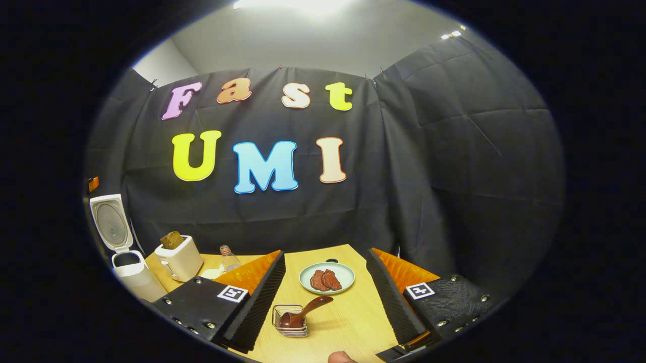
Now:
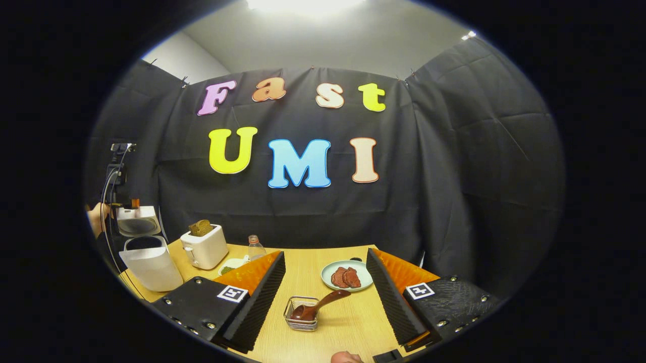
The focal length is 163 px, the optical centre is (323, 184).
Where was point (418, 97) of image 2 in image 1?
[385, 95]
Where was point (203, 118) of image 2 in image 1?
[167, 122]
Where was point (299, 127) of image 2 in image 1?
[264, 129]
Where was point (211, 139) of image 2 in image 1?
[175, 145]
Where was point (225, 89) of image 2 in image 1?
[190, 92]
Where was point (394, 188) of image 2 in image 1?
[363, 187]
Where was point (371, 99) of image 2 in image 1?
[338, 98]
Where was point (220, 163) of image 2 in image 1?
[184, 170]
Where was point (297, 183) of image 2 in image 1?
[263, 187]
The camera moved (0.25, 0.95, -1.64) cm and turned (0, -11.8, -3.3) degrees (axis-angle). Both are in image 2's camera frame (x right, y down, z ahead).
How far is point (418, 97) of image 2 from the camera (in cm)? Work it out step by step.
Match in image 1: (385, 95)
Lens distortion: too large to triangulate
Depth: about 89.2 cm
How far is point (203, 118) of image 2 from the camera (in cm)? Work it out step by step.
Match in image 1: (167, 122)
Lens distortion: too large to triangulate
Depth: about 79.7 cm
